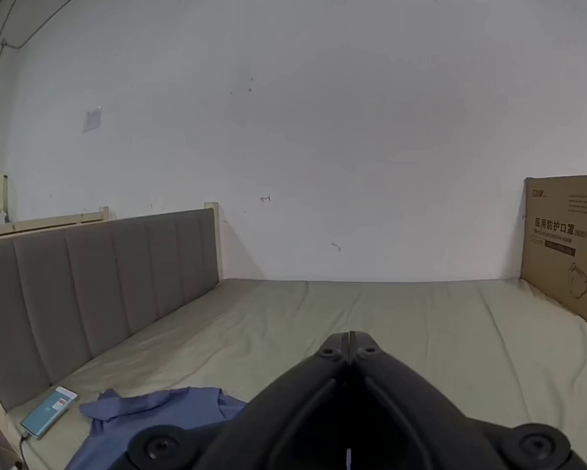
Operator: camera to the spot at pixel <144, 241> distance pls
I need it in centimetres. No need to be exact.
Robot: 84cm
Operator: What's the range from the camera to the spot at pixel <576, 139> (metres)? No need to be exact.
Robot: 0.81m
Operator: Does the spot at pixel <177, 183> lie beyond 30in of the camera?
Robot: yes
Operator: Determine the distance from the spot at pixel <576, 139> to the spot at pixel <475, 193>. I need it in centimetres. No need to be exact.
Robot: 71cm
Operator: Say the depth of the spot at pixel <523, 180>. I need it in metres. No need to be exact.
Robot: 0.95m
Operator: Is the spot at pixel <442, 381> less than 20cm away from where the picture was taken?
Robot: no
